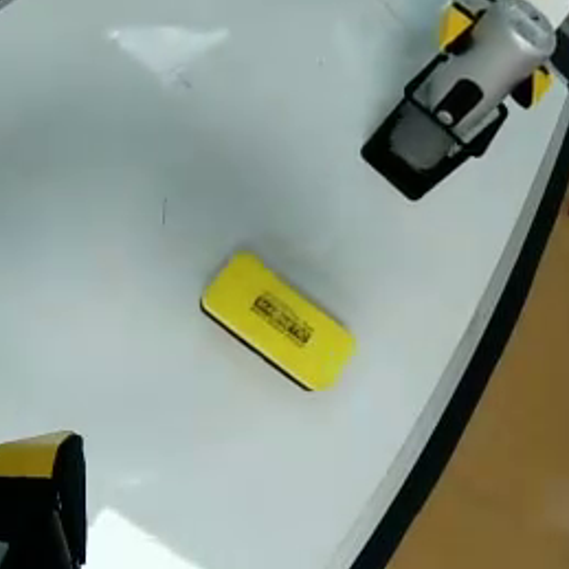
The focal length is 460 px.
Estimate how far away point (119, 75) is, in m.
0.360
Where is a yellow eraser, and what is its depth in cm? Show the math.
Pixel: (249, 299)
Opposite edges: (217, 274), (341, 372)
Apparent size = √((341 - 217)² + (372 - 274)²) = 158 px
True size ≈ 11.1 cm
Depth = focal length · true size / apparent size = 460 · 11.1 / 158 = 32.3 cm
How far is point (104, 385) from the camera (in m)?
0.279
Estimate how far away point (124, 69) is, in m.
0.363
